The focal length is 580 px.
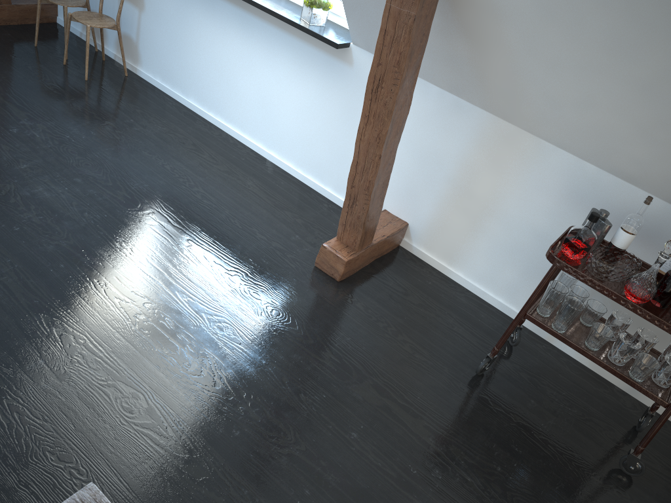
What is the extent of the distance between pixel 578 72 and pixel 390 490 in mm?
1751

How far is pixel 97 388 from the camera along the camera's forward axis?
7.14 ft

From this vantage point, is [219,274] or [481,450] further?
[219,274]

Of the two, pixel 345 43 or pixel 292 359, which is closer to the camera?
pixel 292 359

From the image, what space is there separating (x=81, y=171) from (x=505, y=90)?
230 centimetres

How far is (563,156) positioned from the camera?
2749 mm

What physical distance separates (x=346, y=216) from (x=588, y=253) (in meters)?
1.15

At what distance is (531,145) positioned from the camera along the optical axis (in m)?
2.82

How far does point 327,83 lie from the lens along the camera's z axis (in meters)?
3.43

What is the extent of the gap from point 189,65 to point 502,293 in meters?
2.64

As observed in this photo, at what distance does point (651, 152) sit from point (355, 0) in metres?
1.54

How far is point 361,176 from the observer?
109 inches

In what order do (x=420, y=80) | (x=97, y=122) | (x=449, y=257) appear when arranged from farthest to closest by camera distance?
(x=97, y=122) → (x=449, y=257) → (x=420, y=80)

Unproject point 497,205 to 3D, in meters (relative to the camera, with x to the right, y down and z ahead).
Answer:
(0.84, -0.24, 3.04)

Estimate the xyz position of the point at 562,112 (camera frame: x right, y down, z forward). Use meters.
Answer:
(0.98, -0.60, 2.52)

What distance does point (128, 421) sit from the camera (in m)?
2.10

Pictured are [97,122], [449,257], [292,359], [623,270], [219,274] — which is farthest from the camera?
[97,122]

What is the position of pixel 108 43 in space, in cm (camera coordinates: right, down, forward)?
(-178, -163, 456)

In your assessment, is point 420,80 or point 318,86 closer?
point 420,80

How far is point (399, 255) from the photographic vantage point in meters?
3.41

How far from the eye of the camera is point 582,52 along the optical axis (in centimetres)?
216

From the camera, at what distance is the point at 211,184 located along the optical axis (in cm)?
350

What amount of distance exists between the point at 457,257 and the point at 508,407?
94 centimetres
